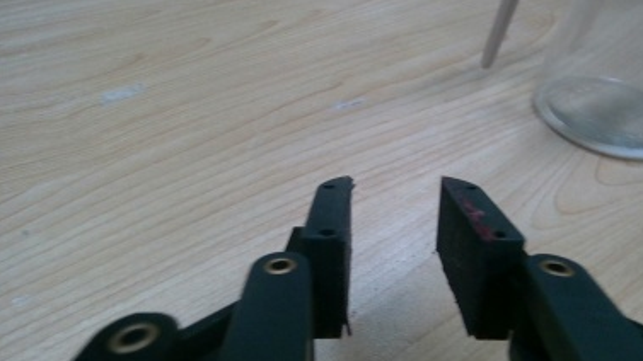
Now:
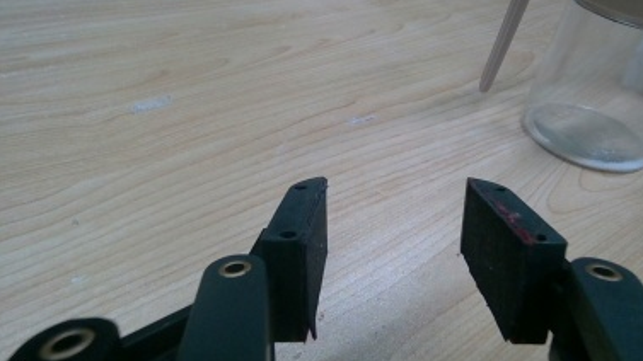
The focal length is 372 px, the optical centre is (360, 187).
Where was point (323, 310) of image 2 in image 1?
hidden
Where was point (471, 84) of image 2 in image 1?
[477, 57]
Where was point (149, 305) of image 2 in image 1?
[91, 329]
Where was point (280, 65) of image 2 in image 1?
[264, 43]
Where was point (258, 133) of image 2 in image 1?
[231, 124]
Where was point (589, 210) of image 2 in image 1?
[605, 209]
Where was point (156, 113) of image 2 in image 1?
[125, 104]
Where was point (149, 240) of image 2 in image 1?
[100, 253]
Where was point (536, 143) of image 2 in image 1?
[548, 127]
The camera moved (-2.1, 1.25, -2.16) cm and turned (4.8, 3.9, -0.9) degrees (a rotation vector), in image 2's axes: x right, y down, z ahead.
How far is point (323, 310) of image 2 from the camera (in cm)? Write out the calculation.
Match in image 1: hidden, so can't triangulate
Depth by eye ≈ 13.4 cm
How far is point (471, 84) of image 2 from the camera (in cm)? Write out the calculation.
Match in image 1: (477, 57)
Lens distortion: small
With the camera's turn undone = (477, 57) rotated by (-4.8, -3.9, 0.9) degrees = (449, 95)
Parallax in x = 449 - 471 = -22 px
Pixels from centre = 449 - 360 = 89 px
Depth = (focal length · move right - pixels from centre · move ahead) / parallax = (372 · (-2.1) - 89 · (-2.16)) / (-22) = (-781.2 - (-192.24)) / (-22) = -588.96 / (-22) = 26.8 cm
